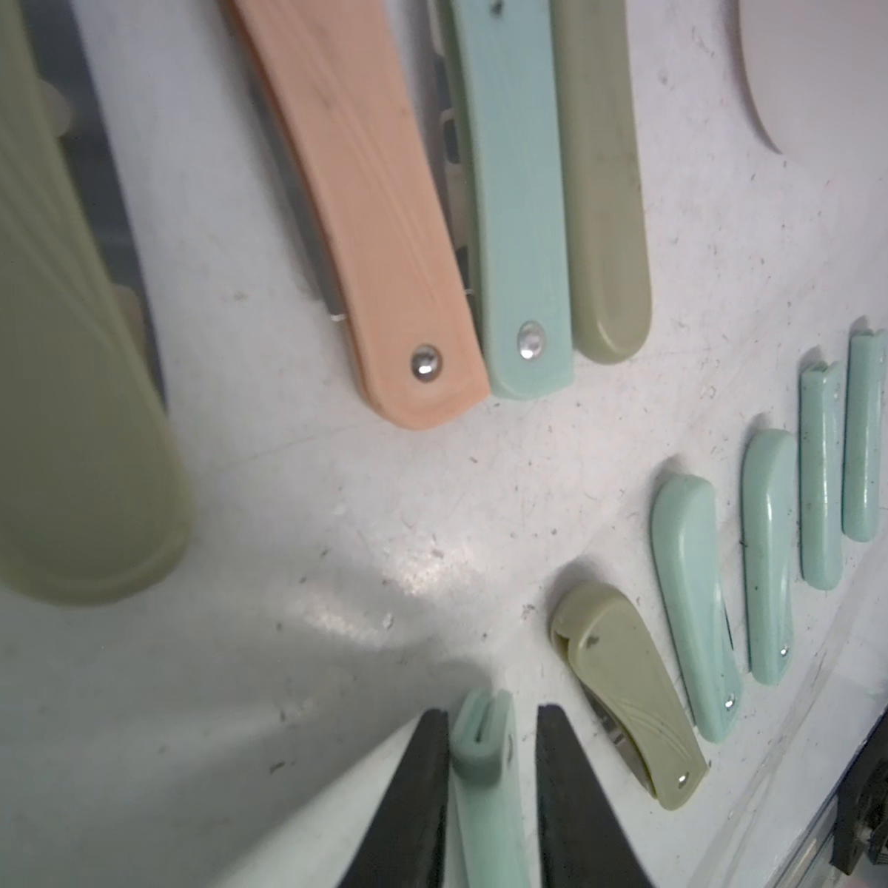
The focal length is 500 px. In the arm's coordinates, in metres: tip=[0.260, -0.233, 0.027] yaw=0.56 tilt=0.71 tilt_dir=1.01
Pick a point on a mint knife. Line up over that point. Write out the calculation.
Mint knife: at (480, 761)
Where the gripper would land: (436, 692)
Offset right in the picture ~ 0.000 m
Offset up in the picture ~ -0.006 m
Picture right, in the arm's axes = (cos(yaw), sin(yaw)) = (cos(0.56), sin(0.56)) = (0.847, 0.531)
Picture up, in the arm's axes = (-sin(yaw), cos(yaw)) = (-0.531, 0.847)
Move = offset right * picture right + offset up * picture up = 0.000 * (0.847, 0.531) + (-0.006) * (-0.531, 0.847) = (0.003, -0.005) m
New position = tip + move = (0.260, -0.233) + (0.003, -0.005) = (0.263, -0.238) m
Length of the move = sqrt(0.003**2 + (-0.005)**2) = 0.006 m
Lined up before moving (within 0.02 m)? 0.006 < 0.02, so yes
